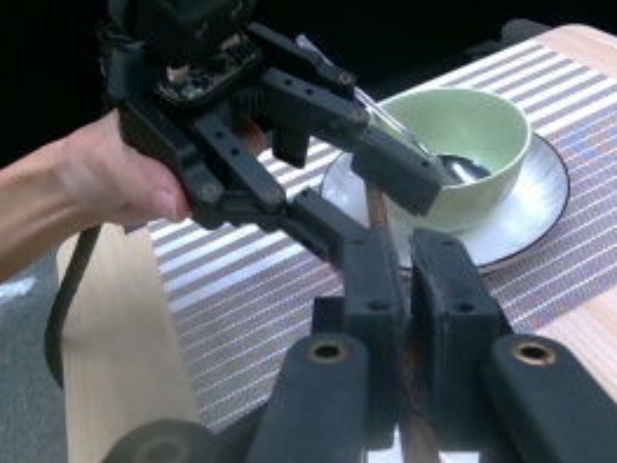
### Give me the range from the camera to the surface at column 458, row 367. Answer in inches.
3.1 in

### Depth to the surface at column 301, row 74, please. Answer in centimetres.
23.5 cm

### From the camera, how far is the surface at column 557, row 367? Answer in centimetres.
6.5 cm

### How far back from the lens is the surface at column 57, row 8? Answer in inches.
40.9 in

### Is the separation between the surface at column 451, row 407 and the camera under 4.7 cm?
no

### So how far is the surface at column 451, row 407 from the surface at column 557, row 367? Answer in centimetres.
2.1 cm

